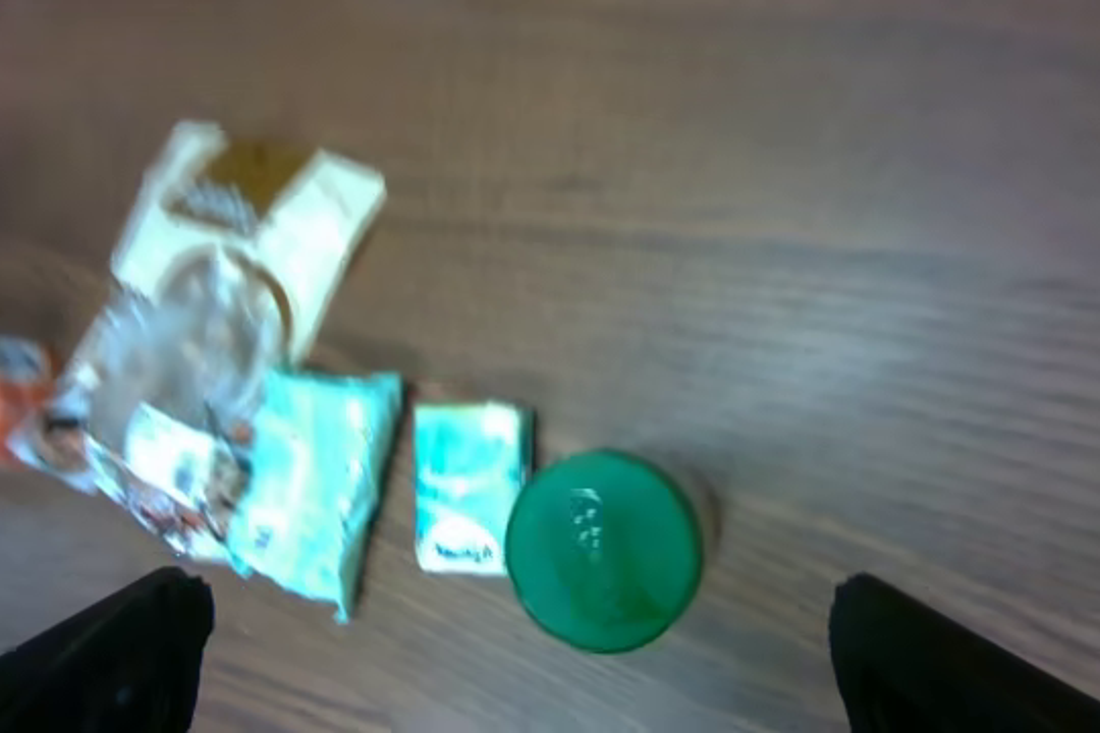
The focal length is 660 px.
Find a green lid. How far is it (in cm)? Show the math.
Pixel: (603, 532)
Opposite edges: (532, 479), (673, 620)
Size in the image = √((673 - 532)² + (620 - 479)²) = 199 px
True size ≈ 6.4 cm
Distance = focal length · true size / size in the image = 660 · 6.4 / 199 = 21.2 cm
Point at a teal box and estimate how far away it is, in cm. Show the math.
Pixel: (471, 436)
Opposite edges: (472, 406), (472, 573)
Size in the image = 573 - 406 = 167 px
True size ≈ 7.4 cm
Distance = focal length · true size / size in the image = 660 · 7.4 / 167 = 29.2 cm
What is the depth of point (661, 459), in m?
0.296
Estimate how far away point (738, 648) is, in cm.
27.7
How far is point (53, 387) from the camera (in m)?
0.417
